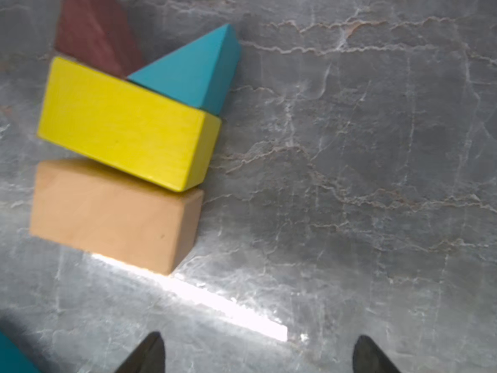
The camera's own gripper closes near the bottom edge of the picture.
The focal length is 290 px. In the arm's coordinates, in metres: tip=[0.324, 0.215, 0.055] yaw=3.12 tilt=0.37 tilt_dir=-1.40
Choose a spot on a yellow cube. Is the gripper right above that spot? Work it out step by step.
Yellow cube: at (109, 120)
Spot straight below the gripper: (262, 291)
Error right in the picture ≈ -0.056 m
Error up in the picture ≈ 0.073 m
Picture right, in the arm's axes = (cos(yaw), sin(yaw)) = (cos(3.12), sin(3.12)) = (-1.000, 0.022)
Picture up, in the arm's axes = (-sin(yaw), cos(yaw)) = (-0.022, -1.000)
Move = error right * picture right + error up * picture up = -0.056 * (-1.000, 0.022) + 0.073 * (-0.022, -1.000) = (0.054, -0.074) m
New position = tip + move = (0.324, 0.215) + (0.054, -0.074) = (0.378, 0.141) m
Length of the move = sqrt(0.054^2 + (-0.074)^2) = 0.092 m
Lined up (within 0.02 m)? 0.092 >= 0.02, so no
